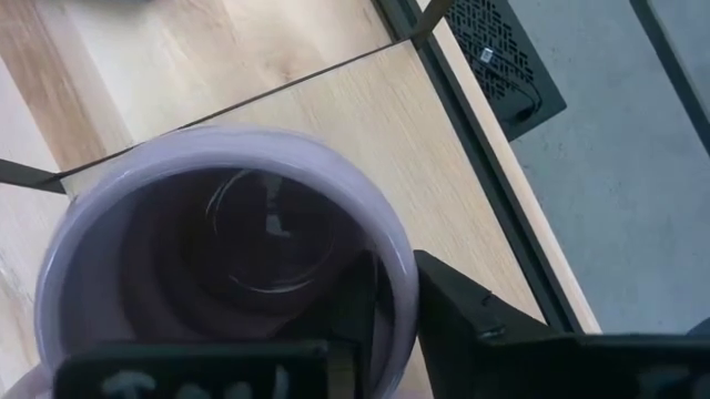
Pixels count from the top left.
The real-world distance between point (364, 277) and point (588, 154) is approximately 1414 millimetres.
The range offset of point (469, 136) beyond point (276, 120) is 44 millimetres.
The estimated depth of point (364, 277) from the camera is 85 millimetres.
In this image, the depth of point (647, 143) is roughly 1286 millimetres.
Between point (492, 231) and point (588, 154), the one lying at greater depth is point (588, 154).
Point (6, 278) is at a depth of 202 millimetres.
